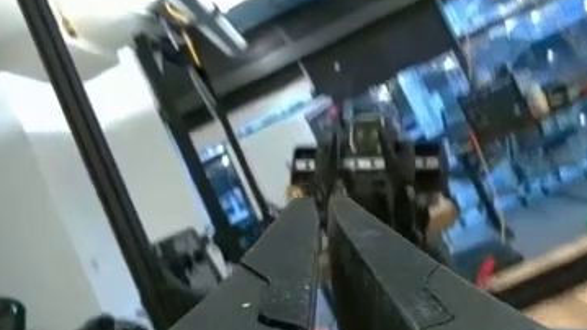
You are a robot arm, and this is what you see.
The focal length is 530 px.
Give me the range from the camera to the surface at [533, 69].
The distance between the lens and the surface at [533, 69] is 454 cm.

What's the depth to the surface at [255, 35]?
The range from the camera to the surface at [255, 35] is 474 cm.

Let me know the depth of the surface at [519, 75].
The depth of the surface at [519, 75] is 445 cm.

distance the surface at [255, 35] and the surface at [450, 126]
The segment joining the surface at [255, 35] and the surface at [450, 126] has a length of 184 cm.

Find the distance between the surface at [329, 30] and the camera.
The surface at [329, 30] appears at a camera distance of 470 cm.

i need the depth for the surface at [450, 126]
The estimated depth of the surface at [450, 126] from the camera is 439 cm.

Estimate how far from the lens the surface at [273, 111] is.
Relative to the camera, the surface at [273, 111] sits at a depth of 475 cm.

